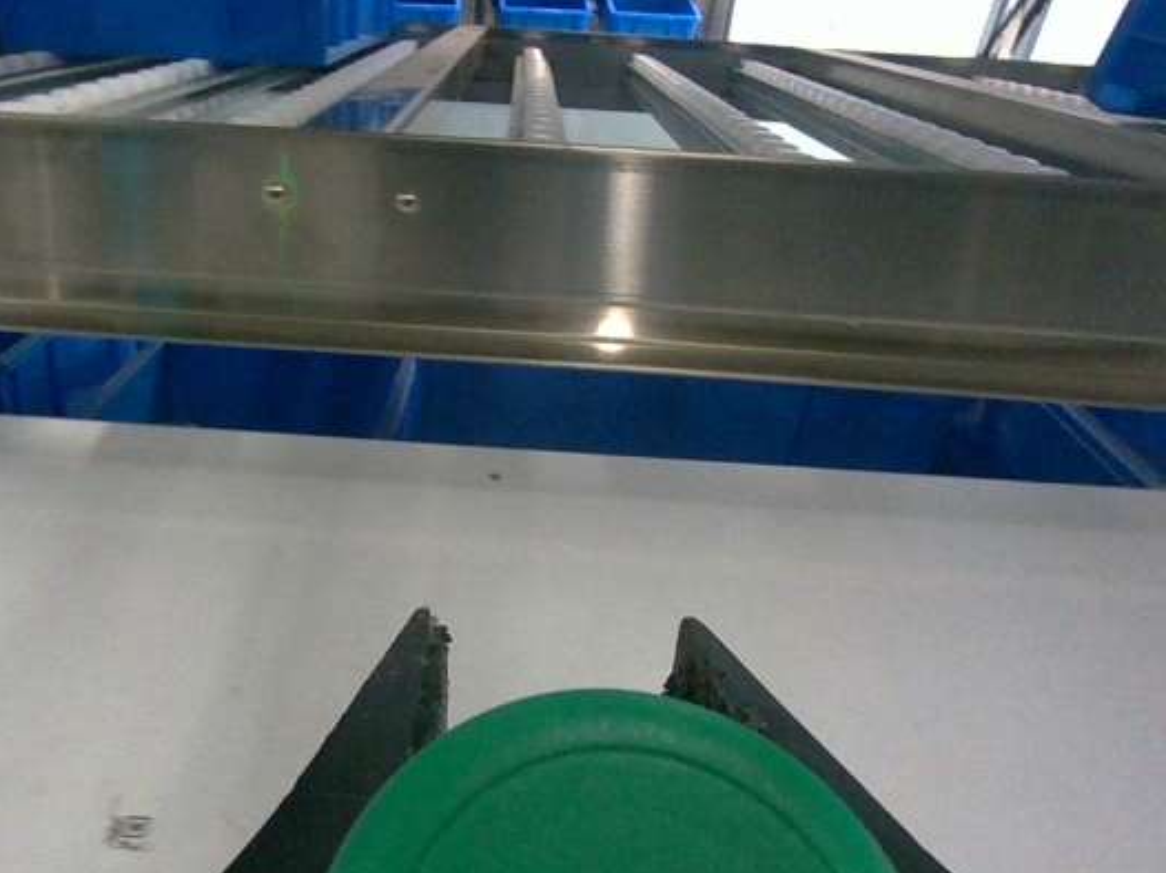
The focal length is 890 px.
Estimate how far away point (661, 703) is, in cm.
7.1
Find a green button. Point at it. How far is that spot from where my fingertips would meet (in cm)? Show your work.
Where the fingertips would meet: pixel (553, 642), depth ≈ 10.1 cm
Green button: pixel (581, 820), depth ≈ 6.2 cm
Forward = object depth - fingertip depth = 6.2 - 10.1 = -3.9 cm
Right of the fingertips ≈ -0.2 cm
Down from the fingertips ≈ 0.4 cm
Total distance = √(forward² + right² + down²) = √((-3.9)² + (-0.2)² + 0.4²) = 3.9 cm
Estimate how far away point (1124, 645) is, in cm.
40.5
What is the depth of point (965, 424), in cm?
79.8
